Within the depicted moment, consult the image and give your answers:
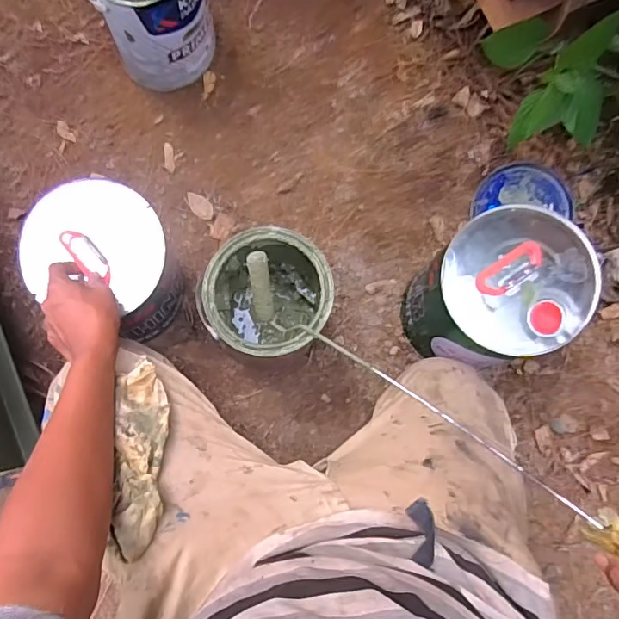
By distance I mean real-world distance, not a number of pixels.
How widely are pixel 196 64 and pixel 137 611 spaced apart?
0.855 meters

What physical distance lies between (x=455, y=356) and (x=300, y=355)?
0.789ft

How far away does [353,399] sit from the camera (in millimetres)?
840

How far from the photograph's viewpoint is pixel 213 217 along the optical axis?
0.896 metres

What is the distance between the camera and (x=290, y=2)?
3.267ft

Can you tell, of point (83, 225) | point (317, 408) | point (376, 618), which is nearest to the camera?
point (376, 618)

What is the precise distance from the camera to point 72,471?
382 mm

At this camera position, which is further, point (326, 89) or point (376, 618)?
point (326, 89)

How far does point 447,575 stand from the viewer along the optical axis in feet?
1.531

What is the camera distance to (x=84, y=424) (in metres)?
0.422

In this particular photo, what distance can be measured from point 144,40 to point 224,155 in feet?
0.684

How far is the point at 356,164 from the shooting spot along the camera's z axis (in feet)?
3.085

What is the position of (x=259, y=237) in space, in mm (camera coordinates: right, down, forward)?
(-72, -92, 685)

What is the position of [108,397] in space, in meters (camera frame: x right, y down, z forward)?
(-0.210, 0.091, 0.485)

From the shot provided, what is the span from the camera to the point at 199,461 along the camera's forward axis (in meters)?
0.503

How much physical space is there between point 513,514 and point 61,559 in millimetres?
484

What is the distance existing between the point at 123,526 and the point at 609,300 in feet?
2.801

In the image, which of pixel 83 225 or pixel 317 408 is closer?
pixel 83 225

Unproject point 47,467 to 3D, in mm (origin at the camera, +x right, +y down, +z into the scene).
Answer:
(-217, 131, 372)

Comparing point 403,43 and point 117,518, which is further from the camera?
point 403,43

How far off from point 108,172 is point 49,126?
14.1 cm

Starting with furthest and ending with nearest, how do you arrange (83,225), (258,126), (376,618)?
(258,126)
(83,225)
(376,618)

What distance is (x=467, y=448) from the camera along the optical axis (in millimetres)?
614
